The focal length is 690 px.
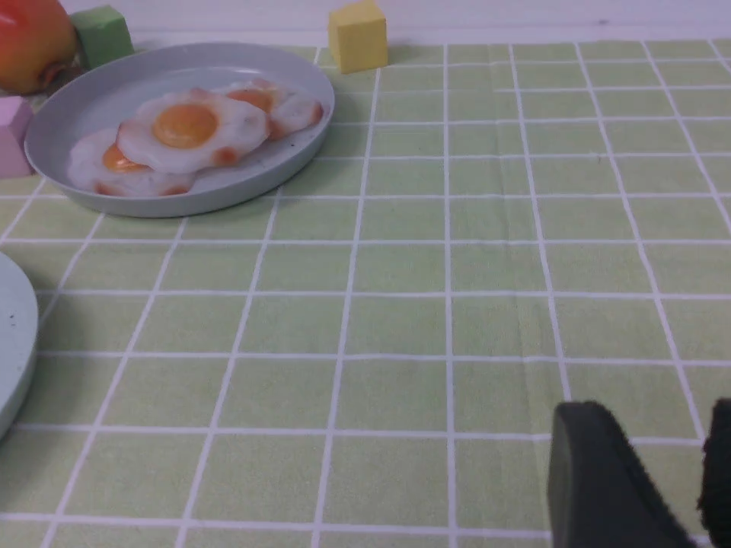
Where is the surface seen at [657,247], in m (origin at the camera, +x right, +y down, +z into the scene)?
(0.143, -0.013, 0.338)

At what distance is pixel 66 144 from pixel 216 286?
0.170m

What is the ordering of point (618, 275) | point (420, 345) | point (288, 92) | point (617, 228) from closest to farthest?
point (420, 345), point (618, 275), point (617, 228), point (288, 92)

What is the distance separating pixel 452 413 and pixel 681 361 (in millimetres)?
99

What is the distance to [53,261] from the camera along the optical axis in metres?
0.360

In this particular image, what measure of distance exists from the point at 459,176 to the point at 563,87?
0.409ft

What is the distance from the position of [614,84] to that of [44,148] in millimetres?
364

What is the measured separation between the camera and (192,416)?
0.923 ft

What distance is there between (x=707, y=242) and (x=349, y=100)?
24.4cm

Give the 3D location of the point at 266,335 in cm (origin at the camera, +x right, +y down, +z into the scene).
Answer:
(-4.4, 2.8, 31.2)

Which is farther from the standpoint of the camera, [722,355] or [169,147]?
[169,147]

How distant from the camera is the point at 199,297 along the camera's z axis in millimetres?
333

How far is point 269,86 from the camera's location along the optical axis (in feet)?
1.535

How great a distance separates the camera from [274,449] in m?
0.266

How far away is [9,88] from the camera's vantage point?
47.8cm

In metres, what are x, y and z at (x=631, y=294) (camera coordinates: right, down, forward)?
(0.122, 0.010, 0.315)

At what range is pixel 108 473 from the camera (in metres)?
0.264

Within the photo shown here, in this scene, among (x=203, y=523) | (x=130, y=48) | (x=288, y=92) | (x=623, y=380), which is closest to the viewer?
(x=203, y=523)

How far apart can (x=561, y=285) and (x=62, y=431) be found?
0.739 feet

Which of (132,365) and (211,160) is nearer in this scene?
(132,365)

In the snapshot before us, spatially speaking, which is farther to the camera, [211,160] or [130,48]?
[130,48]

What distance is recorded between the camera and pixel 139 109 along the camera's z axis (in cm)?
42.5

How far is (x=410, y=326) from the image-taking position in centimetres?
31.0
